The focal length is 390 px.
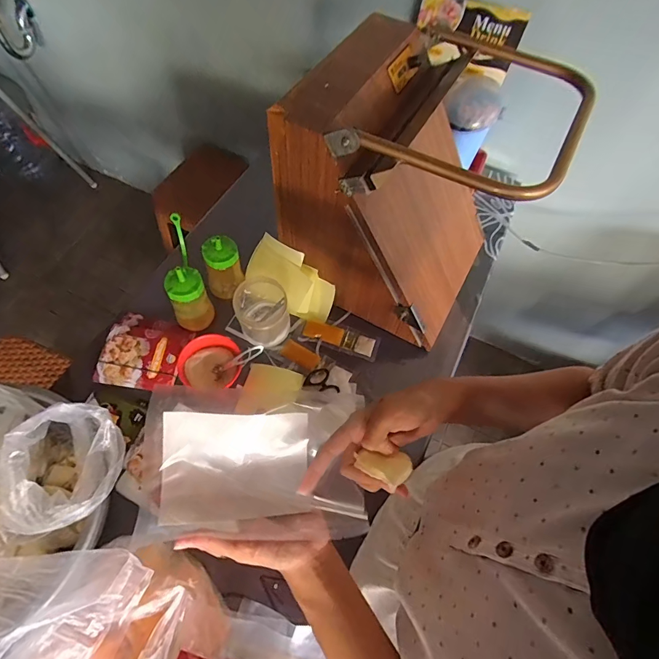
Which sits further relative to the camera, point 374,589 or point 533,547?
point 374,589

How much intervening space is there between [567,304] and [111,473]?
131.6 cm

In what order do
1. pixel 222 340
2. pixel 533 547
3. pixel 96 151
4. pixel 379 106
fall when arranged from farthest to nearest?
1. pixel 96 151
2. pixel 222 340
3. pixel 379 106
4. pixel 533 547

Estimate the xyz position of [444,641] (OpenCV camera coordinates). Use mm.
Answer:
(72, 196, 248)

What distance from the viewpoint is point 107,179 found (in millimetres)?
1808

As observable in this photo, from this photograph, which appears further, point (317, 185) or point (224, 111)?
point (224, 111)

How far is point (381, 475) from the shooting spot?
327 millimetres

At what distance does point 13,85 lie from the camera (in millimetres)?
1614

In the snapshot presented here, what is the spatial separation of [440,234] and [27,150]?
186.5cm

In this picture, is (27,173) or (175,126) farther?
(27,173)

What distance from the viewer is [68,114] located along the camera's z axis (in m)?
1.555

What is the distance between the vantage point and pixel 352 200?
52.1cm

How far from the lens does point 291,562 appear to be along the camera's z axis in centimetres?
32.2

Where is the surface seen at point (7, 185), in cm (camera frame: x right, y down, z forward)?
(-137.3, -61.4, 164.5)

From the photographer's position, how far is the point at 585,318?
128.5cm

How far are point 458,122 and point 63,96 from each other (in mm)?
1543

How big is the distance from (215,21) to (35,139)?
118.1 centimetres

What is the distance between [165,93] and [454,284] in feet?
3.867

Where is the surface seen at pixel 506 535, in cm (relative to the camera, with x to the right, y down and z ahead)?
(11.1, 12.9, 24.8)

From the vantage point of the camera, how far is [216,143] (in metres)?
1.375

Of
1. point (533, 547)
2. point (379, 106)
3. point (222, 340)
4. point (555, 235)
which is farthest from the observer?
point (555, 235)

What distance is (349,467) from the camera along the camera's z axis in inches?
13.82

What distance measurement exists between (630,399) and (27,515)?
55.6 cm
